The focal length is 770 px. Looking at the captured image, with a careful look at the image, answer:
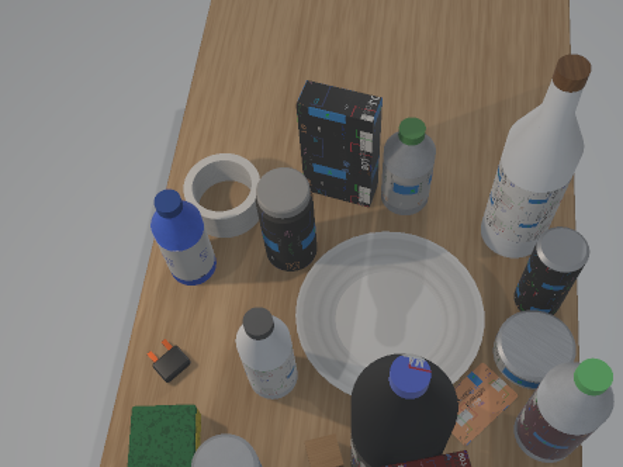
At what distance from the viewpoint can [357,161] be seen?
3.012 ft

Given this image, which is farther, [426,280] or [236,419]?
[426,280]

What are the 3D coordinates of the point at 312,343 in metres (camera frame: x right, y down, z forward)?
(0.002, 0.128, 0.898)

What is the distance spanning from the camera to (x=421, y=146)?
2.938 feet

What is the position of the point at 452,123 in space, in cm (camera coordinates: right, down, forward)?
(18.8, -14.8, 106.0)

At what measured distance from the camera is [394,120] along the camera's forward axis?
3.500 feet

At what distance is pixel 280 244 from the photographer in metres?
0.896

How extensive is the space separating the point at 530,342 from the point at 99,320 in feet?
4.194

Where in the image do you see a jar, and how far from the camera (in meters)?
(287, 218), 0.851 meters

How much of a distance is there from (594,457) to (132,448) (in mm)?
1193

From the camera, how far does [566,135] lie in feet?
2.527

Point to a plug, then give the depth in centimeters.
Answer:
[170, 362], 89.8 centimeters

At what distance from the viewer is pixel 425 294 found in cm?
93.5

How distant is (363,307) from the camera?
931 mm

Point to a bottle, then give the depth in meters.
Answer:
(408, 168), 0.905 meters

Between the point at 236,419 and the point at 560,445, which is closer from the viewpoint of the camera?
the point at 560,445

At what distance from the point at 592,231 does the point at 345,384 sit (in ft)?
4.150

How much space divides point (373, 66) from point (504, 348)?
0.457 metres

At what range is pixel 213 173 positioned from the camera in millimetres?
1011
